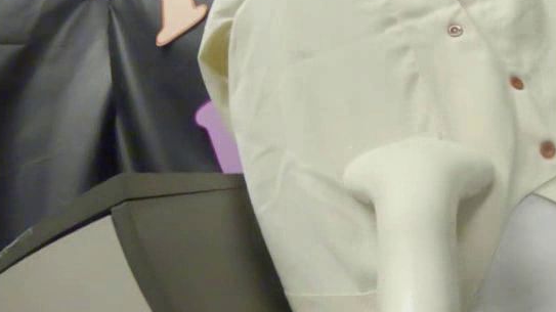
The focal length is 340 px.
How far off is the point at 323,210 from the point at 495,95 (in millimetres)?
188

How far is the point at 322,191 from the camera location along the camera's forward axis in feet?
0.903

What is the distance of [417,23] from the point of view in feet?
0.929

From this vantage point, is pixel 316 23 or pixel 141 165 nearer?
pixel 316 23

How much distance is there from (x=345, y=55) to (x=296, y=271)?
0.226 meters

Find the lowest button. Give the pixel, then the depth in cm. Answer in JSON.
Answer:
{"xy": [548, 149], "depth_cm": 21.6}

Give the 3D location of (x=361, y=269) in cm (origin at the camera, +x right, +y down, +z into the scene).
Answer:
(6.5, 10.6, 25.4)

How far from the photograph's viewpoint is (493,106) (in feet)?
0.792

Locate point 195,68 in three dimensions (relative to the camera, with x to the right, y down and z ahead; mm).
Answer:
(-224, -245, 798)

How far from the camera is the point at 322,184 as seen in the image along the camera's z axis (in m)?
0.276

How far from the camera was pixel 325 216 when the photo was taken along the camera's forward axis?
0.894ft

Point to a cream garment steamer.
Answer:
(418, 302)

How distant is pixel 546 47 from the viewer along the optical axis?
0.787 feet

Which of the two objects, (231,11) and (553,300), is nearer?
(553,300)

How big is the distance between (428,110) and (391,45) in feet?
0.270

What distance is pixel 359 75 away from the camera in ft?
0.943

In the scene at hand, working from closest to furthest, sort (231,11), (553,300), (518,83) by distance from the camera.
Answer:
(553,300) < (518,83) < (231,11)

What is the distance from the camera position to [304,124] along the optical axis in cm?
29.4

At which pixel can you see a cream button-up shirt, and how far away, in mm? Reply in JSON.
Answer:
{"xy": [397, 77], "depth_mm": 277}

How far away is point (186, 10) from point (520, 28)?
824 millimetres

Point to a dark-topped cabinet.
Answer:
[152,251]
